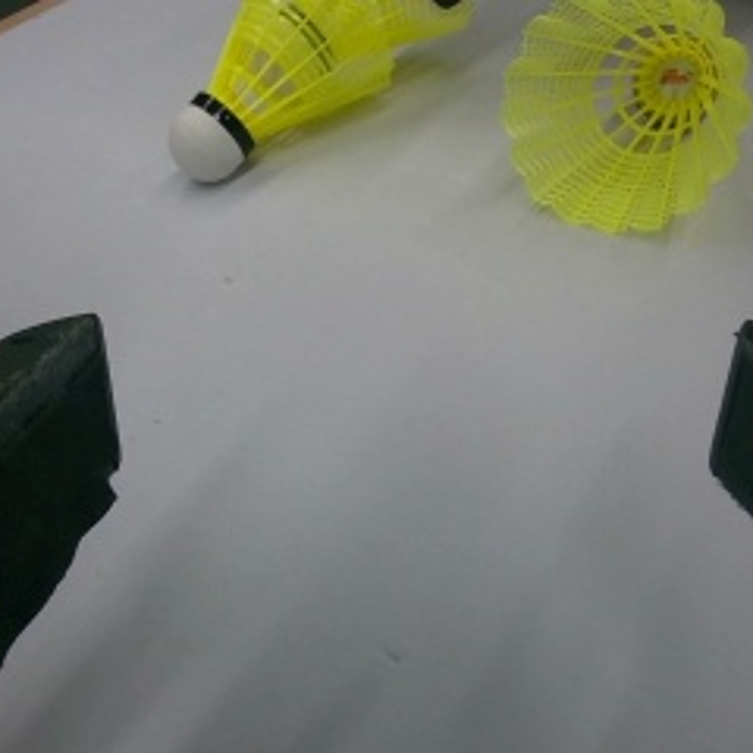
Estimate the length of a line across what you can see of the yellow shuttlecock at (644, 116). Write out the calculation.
Actual size ≈ 6.4 cm
Opposite edges: (503, 116), (751, 116)
Size in pixels = 751 − 503 = 248 px
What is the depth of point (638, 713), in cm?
11.5
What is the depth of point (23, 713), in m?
0.13
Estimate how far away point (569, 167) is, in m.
0.21
